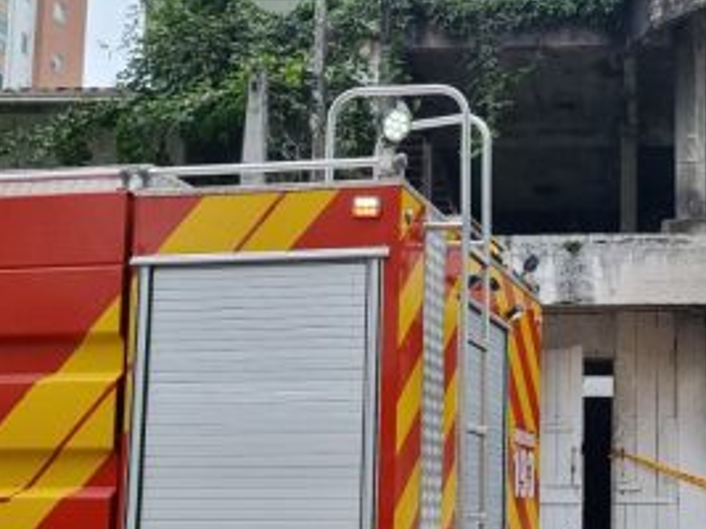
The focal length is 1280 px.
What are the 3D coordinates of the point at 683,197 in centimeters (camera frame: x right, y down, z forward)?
(338, -70, 1286)

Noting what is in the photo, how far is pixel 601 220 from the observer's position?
67.5 feet

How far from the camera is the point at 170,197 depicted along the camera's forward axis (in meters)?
5.03

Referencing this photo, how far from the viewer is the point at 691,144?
13051 millimetres

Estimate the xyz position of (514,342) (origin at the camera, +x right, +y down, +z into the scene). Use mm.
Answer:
(768, 371, 6055)

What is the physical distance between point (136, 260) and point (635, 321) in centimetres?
875

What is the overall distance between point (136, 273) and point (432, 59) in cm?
1031

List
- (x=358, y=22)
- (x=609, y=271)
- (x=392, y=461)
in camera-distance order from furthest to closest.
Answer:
(x=358, y=22) > (x=609, y=271) > (x=392, y=461)

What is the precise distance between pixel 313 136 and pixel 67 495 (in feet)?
30.1

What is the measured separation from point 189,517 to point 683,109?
32.0ft

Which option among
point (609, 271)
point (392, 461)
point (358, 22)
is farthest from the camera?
point (358, 22)

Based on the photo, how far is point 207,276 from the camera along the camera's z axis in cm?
490

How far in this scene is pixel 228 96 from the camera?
46.6 ft

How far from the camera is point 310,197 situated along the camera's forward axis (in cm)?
483

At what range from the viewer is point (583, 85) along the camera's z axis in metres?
15.5

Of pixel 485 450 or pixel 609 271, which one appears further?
pixel 609 271

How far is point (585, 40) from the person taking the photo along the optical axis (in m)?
14.0

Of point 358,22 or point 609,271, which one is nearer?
point 609,271

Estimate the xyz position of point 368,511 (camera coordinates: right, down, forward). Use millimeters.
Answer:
(58, 869, 4500)

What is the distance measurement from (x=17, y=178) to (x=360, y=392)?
170cm

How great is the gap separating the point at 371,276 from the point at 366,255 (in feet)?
0.26

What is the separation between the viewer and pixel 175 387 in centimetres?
486
